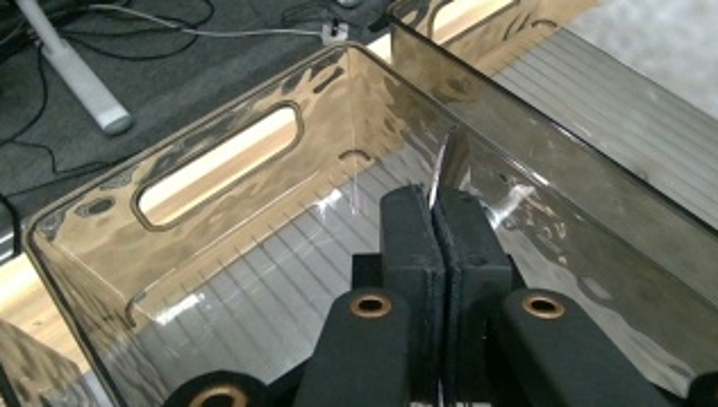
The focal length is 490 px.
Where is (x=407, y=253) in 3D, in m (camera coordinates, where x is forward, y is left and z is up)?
(0.085, -0.009, -0.009)

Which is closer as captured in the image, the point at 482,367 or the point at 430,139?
the point at 482,367

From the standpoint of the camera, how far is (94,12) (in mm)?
1465

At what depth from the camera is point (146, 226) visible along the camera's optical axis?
0.716 ft

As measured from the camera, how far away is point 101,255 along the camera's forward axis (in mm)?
210

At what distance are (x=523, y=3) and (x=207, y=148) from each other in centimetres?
22.0

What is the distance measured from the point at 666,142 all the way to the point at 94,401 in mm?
322

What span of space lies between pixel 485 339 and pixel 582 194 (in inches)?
5.38

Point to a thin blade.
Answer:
(444, 167)

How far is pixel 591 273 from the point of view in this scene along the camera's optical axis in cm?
18.9

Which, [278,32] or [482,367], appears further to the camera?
[278,32]

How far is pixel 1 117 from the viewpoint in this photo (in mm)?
1258

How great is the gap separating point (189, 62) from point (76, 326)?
4.271 ft

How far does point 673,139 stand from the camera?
0.278 metres

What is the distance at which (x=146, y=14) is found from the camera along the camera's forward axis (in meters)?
1.452

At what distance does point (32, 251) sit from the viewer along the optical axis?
6.86 inches

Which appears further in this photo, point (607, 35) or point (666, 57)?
point (607, 35)

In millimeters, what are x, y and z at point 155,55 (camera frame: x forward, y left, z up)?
(1357, 551, 402)
